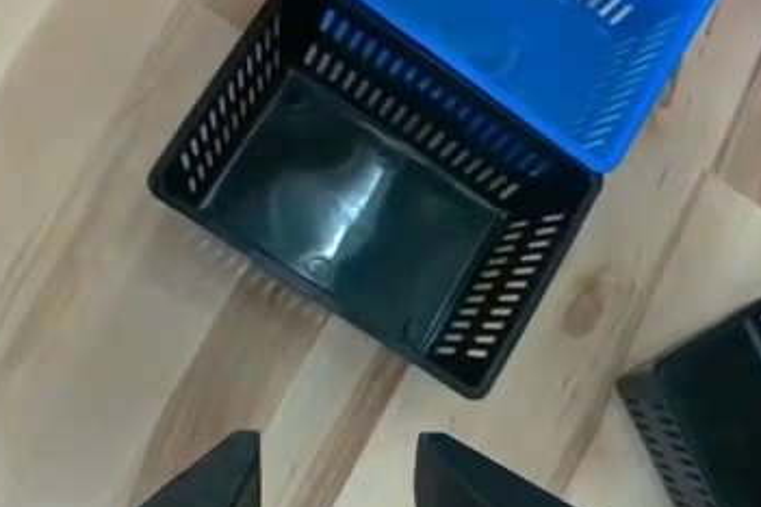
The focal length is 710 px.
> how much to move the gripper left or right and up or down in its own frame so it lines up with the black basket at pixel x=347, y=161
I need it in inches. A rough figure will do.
1 inch right / 1 inch up
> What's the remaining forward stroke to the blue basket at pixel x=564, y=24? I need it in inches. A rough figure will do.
12 inches
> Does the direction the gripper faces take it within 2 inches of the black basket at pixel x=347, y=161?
yep
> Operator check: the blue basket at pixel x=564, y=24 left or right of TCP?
right
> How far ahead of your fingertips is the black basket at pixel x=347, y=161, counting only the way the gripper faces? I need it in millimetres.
245 millimetres
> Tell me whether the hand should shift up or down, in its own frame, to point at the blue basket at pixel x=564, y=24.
up
